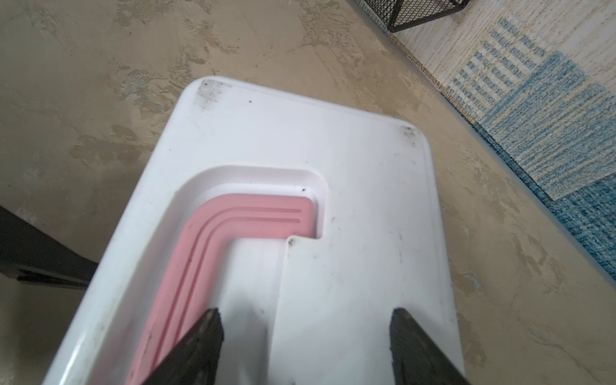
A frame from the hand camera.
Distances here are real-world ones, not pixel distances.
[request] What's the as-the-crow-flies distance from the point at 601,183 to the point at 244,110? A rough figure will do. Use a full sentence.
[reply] Measured in 3D, the distance from the point at 601,183 to the point at 244,110 is 39 cm.
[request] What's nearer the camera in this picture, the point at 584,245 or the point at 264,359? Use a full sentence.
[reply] Of the point at 584,245 and the point at 264,359, the shallower in depth is the point at 264,359.
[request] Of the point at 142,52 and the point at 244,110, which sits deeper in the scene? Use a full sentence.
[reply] When the point at 142,52 and the point at 244,110 are compared by camera distance, the farther is the point at 142,52.
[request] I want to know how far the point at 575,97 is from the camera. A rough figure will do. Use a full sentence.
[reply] Looking through the camera, the point at 575,97 is about 29 cm away.
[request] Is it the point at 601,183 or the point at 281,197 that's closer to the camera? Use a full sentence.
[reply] Comparing the point at 601,183 and the point at 281,197, the smaller distance from the camera belongs to the point at 281,197.
